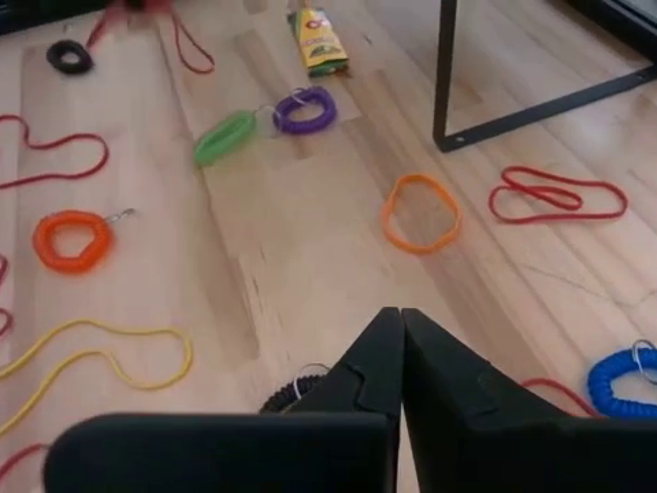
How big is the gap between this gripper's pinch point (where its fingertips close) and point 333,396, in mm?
48

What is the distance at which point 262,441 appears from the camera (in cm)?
3.4

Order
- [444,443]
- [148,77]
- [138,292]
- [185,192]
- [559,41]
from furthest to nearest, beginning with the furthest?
[148,77] → [559,41] → [185,192] → [138,292] → [444,443]

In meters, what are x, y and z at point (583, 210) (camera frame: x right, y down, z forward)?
(0.171, -0.024, 0.283)

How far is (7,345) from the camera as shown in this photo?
0.924 feet

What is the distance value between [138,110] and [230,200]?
5.88 inches

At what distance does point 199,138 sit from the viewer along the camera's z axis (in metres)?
0.36

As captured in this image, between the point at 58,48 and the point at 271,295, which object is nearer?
the point at 271,295

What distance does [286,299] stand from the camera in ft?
0.90

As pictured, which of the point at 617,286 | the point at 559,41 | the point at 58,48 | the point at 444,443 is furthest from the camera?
the point at 58,48

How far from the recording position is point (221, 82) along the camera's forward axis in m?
0.41

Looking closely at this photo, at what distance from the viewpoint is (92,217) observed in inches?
12.75

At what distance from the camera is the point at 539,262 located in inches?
10.46

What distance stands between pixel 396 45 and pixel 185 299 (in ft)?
0.98

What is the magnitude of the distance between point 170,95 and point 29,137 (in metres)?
0.12

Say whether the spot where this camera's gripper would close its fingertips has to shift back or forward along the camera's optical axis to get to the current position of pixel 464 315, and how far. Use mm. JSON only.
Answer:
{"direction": "forward", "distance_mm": 145}

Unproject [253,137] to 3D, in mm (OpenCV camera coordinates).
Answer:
(-59, -88, 364)

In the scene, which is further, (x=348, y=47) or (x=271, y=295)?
(x=348, y=47)

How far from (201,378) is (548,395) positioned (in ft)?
0.61

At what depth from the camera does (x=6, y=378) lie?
0.883 feet

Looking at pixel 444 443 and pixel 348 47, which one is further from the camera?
pixel 348 47

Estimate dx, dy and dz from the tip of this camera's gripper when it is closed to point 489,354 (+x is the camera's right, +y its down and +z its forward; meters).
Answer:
(0.069, 0.040, 0.130)

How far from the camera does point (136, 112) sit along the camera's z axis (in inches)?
15.78

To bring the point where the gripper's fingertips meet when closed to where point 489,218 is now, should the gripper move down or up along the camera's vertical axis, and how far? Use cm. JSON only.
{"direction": "up", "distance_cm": 3.8}

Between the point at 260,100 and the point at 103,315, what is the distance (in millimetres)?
215

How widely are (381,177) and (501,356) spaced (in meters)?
0.15

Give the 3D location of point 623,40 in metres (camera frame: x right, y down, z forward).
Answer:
(0.268, -0.187, 0.380)
